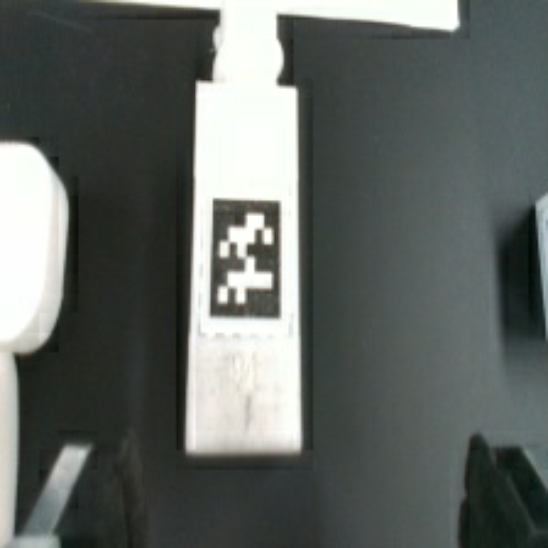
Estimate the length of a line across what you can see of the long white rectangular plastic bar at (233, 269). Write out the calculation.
Actual span ~ 3.1 cm
Edges: (192, 269), (299, 269)
Span in pixels = 299 - 192 = 107 px
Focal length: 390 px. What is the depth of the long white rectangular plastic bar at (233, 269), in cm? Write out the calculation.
Depth = focal length * actual span / span in pixels = 390 * 3.1 / 107 = 11.3 cm
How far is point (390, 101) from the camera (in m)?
0.158
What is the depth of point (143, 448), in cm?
12.9
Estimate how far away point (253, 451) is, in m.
0.103
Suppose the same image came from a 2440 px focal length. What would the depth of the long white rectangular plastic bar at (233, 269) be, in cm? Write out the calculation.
Depth = focal length * actual span / span in pixels = 2440 * 3.1 / 107 = 70.7 cm
